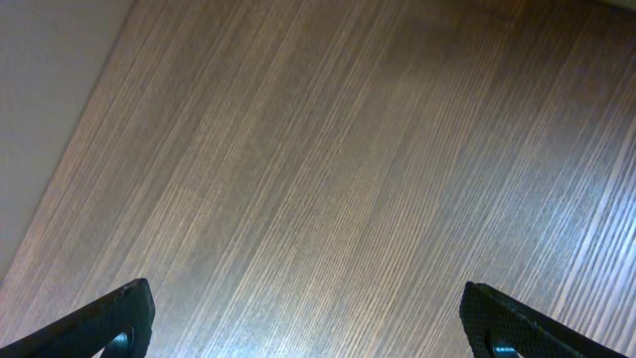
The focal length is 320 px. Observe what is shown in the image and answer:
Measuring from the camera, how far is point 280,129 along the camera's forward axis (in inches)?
12.81

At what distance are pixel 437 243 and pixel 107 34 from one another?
0.410m

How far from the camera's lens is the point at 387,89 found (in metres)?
0.313

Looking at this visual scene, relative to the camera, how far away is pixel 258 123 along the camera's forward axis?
330 mm

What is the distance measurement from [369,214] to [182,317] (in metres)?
0.212

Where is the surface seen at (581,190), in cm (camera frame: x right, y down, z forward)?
(23.1, 1.0, 27.6)

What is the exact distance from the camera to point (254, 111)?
332mm

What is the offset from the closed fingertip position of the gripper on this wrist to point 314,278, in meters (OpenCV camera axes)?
(0.000, 0.060, 0.209)

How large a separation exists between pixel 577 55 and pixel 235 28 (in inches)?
13.10

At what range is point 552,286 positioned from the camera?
0.271m

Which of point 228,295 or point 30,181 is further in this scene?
point 30,181

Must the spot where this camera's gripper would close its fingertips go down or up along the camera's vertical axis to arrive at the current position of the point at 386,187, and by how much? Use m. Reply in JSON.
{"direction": "up", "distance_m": 0.026}

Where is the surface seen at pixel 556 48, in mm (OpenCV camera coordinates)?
(222, -119, 292)

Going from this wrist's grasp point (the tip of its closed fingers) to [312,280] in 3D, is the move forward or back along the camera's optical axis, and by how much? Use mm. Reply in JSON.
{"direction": "forward", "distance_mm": 209}

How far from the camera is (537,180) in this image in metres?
0.282

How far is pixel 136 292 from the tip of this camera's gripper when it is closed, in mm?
48

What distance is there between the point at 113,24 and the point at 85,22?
0.109ft

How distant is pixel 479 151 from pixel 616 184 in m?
0.113

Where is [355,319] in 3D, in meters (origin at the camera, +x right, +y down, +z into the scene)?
(0.037, 0.129, 0.294)

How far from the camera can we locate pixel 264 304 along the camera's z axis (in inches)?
12.14

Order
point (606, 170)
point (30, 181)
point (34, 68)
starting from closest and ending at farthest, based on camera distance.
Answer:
1. point (606, 170)
2. point (34, 68)
3. point (30, 181)

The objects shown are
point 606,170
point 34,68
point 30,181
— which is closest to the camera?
point 606,170

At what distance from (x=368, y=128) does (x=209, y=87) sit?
17.4 centimetres

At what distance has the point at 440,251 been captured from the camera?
0.288 meters

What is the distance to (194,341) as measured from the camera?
12.42 inches

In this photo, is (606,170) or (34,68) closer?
(606,170)

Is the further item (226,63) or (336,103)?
(226,63)
